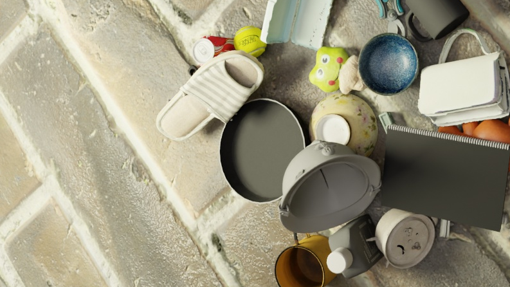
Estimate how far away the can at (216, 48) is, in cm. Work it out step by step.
Edge pixels: (193, 57), (233, 39)
True size ≈ 9.0 cm
Size in pixels = √((233 − 193)² + (57 − 39)²) = 44 px
Focal length ≈ 590 px
Distance = focal length × true size / size in pixels = 590 × 9.0 / 44 = 120.7 cm
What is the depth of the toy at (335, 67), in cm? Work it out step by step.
Edge pixels: (308, 80), (361, 80)
True size ≈ 10.1 cm
Size in pixels = 361 − 308 = 53 px
Distance = focal length × true size / size in pixels = 590 × 10.1 / 53 = 112.4 cm
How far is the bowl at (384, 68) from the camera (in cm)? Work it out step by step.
Edge pixels: (388, 32), (388, 95)
True size ≈ 11.7 cm
Size in pixels = 95 − 32 = 63 px
Distance = focal length × true size / size in pixels = 590 × 11.7 / 63 = 109.6 cm
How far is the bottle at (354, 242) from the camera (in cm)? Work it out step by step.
Edge pixels: (326, 263), (374, 239)
True size ≈ 9.6 cm
Size in pixels = √((374 − 326)² + (263 − 239)²) = 54 px
Distance = focal length × true size / size in pixels = 590 × 9.6 / 54 = 104.9 cm
